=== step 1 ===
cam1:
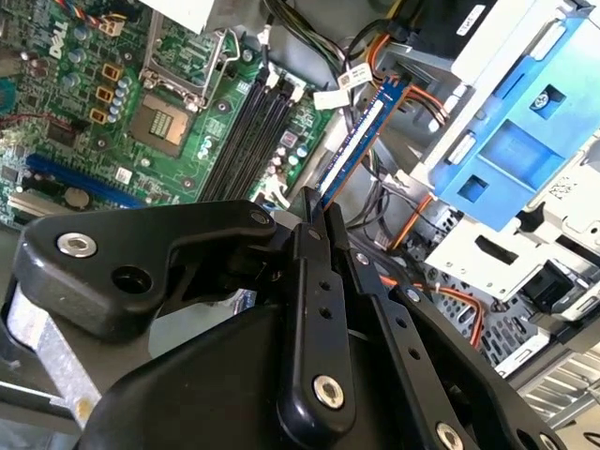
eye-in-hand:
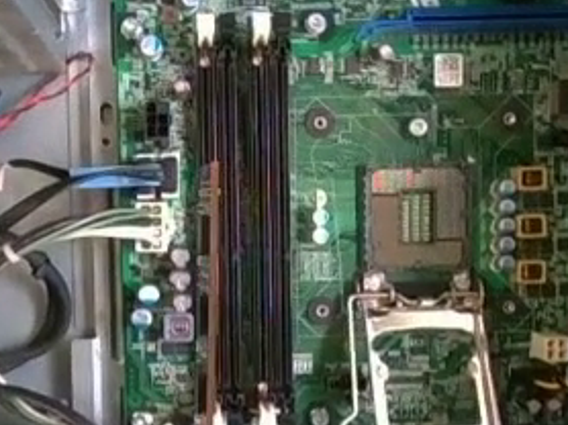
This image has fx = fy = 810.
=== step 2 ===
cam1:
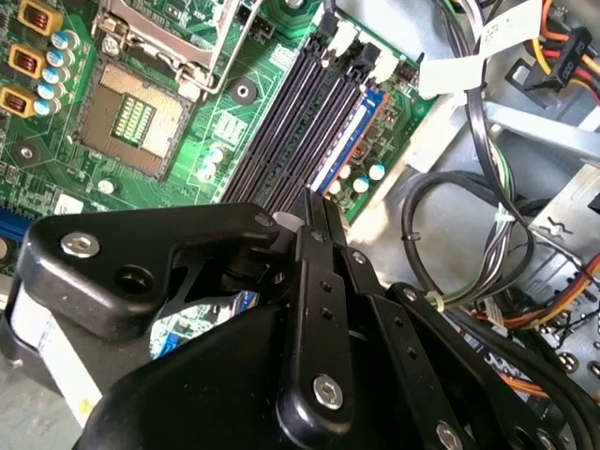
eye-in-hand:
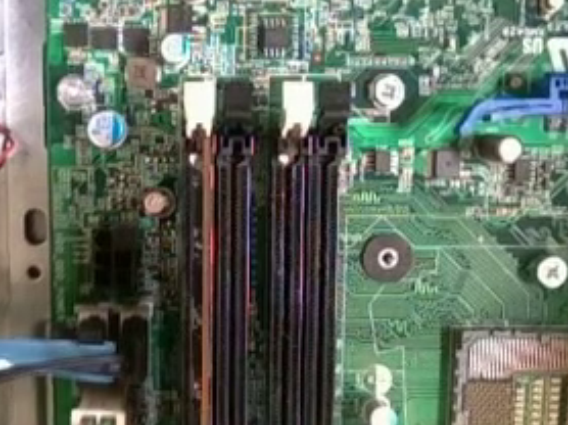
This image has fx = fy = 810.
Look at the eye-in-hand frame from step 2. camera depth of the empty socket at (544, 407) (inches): 8.1
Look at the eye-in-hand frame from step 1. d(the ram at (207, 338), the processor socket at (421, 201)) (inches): 4.0
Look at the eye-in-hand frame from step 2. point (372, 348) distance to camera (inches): 7.9
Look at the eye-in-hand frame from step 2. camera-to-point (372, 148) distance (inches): 7.7
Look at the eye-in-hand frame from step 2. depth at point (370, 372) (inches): 7.9
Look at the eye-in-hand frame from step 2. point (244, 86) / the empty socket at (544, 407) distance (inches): 4.2
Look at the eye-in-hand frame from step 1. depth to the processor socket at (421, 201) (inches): 13.2
